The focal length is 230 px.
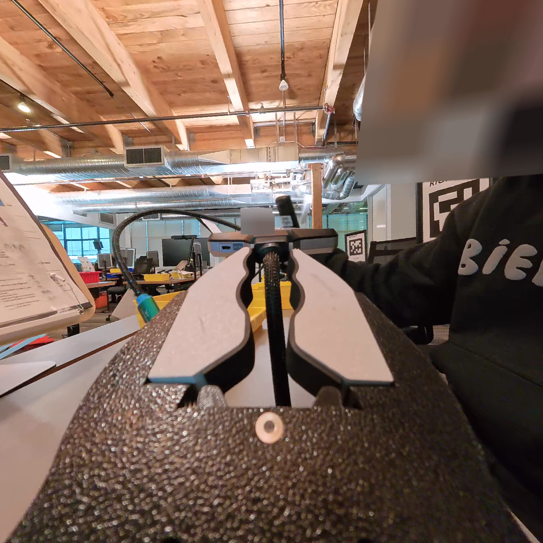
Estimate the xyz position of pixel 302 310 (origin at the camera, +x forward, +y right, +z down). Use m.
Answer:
(0.084, 0.011, 0.015)

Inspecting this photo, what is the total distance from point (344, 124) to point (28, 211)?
15.623ft

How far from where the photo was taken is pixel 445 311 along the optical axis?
43.0 centimetres

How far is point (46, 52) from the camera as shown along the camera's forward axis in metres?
2.651

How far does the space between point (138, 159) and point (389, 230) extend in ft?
14.480

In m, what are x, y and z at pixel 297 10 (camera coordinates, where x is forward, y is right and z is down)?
(2.265, 0.260, -2.597)

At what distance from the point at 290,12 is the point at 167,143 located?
3.078m

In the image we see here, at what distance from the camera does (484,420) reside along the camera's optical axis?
26.7 cm

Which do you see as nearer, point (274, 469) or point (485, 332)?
point (274, 469)

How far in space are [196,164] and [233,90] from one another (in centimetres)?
136.2

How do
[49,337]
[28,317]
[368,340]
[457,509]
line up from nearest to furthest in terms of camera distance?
[457,509] < [368,340] < [28,317] < [49,337]

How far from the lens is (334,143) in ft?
12.712

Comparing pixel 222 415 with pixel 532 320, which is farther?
pixel 532 320

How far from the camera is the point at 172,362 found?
0.217 feet

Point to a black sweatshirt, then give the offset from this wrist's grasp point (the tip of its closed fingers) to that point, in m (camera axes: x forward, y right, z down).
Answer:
(482, 293), offset (0.175, 0.295, 0.042)

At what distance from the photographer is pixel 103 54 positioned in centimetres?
231.3

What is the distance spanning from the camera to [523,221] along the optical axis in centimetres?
28.6

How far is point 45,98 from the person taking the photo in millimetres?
2925
